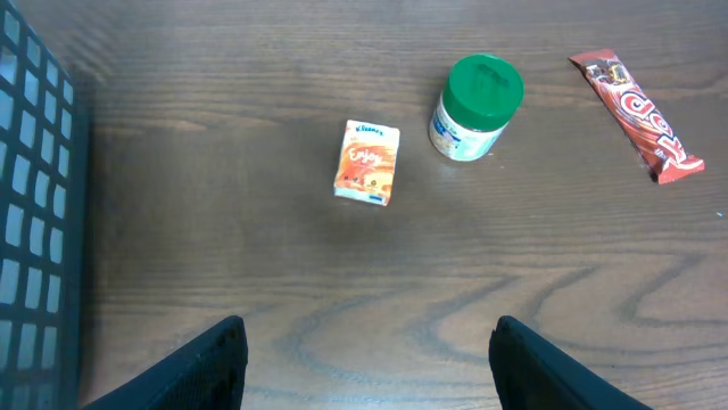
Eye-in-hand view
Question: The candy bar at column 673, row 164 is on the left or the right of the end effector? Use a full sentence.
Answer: The lateral correction needed for the candy bar at column 673, row 164 is to the right.

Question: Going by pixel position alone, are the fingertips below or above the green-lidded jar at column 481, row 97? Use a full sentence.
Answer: The fingertips appear below the green-lidded jar at column 481, row 97 in the picture.

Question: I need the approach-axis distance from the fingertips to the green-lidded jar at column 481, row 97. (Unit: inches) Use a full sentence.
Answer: Looking down the gripper's axis, the fingertips are behind the green-lidded jar at column 481, row 97 by 10 in.

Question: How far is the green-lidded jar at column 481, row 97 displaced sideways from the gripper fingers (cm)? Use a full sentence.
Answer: Measured left/right from the fingertips, the green-lidded jar at column 481, row 97 sits 10 cm right.

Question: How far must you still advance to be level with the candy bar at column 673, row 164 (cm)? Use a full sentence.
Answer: The approach depth from the fingertips to the candy bar at column 673, row 164 is about 28 cm.

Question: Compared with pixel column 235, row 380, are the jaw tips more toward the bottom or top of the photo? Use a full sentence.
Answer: The jaw tips are nearer the top of the photo than pixel column 235, row 380.

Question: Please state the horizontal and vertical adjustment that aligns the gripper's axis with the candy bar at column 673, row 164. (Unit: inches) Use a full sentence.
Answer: The sideways and vertical offset from the gripper's axis to the candy bar at column 673, row 164 is 12 in right and 2 in down.

